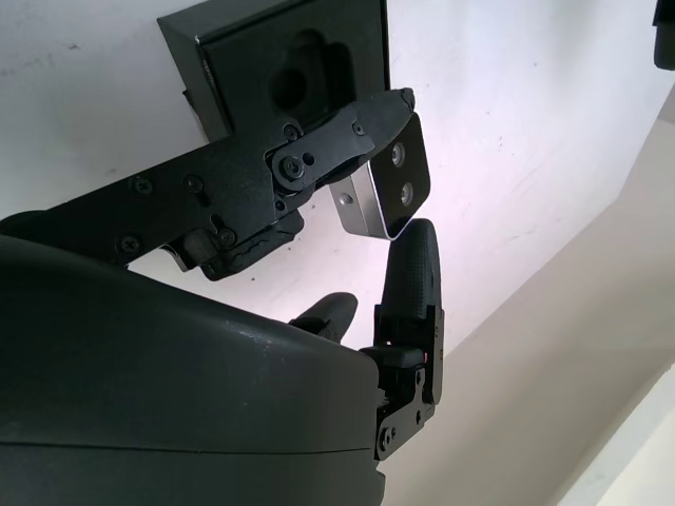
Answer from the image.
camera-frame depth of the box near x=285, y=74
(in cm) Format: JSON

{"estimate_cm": 16.9}

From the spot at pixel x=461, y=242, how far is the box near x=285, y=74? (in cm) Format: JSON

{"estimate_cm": 35.7}

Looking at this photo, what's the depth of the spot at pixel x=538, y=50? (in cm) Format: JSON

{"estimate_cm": 35.1}

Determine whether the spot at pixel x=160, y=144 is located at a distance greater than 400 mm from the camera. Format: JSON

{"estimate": false}

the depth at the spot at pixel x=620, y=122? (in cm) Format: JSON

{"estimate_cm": 60.7}

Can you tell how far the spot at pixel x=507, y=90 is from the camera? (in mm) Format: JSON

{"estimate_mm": 358}

